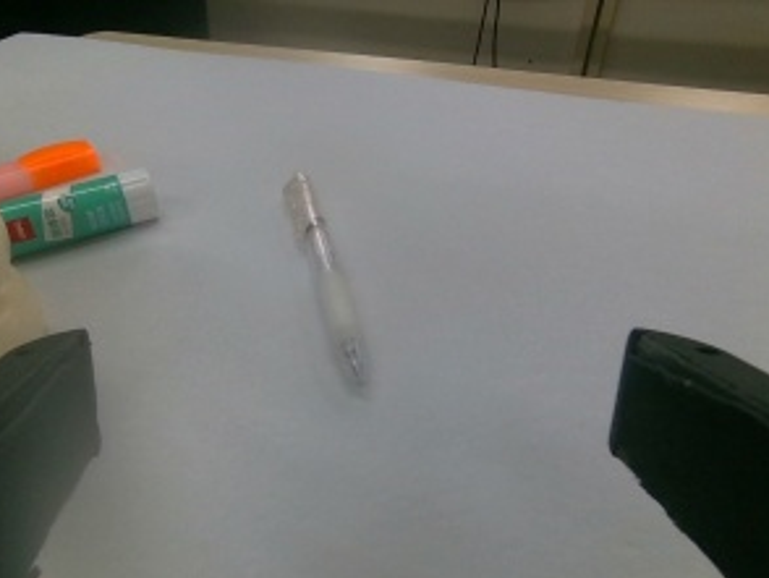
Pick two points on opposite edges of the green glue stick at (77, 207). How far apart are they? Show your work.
Actual size ≈ 2.5 cm
Endpoints: (72, 183), (85, 236)
Size in pixels = √((85 - 72)² + (236 - 183)²) = 55 px
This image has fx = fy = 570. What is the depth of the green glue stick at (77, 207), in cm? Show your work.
Depth = focal length × actual size / size in pixels = 570 × 2.5 / 55 = 25.9 cm
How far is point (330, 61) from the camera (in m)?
0.522
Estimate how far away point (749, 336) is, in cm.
19.4
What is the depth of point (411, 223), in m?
0.264
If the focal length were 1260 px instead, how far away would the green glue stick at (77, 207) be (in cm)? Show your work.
Depth = focal length × actual size / size in pixels = 1260 × 2.5 / 55 = 57.3 cm
